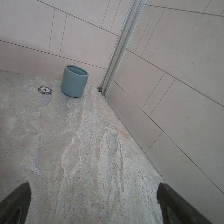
Right now, the small blue cup located at column 74, row 81 is 33cm from the gripper tips.
